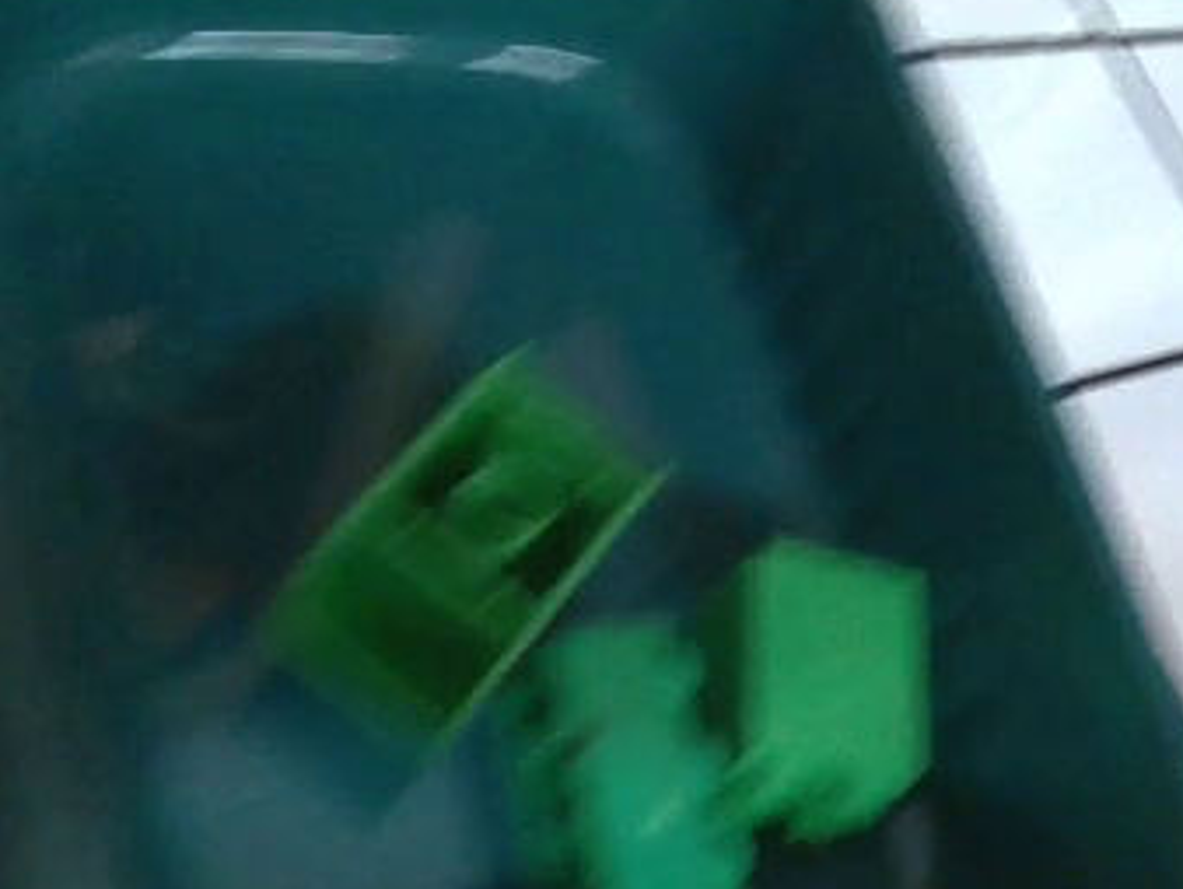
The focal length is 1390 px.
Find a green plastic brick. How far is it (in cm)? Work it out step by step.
Pixel: (439, 579)
Endpoints: (380, 481), (540, 632)
Size in pixels = sqrt((540 - 380)^2 + (632 - 481)^2) = 220 px
Real size: about 3.2 cm
Depth = focal length * real size / size in pixels = 1390 * 3.2 / 220 = 20.2 cm
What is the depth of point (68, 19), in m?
0.236
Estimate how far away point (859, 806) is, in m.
0.232
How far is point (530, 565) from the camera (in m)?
0.215
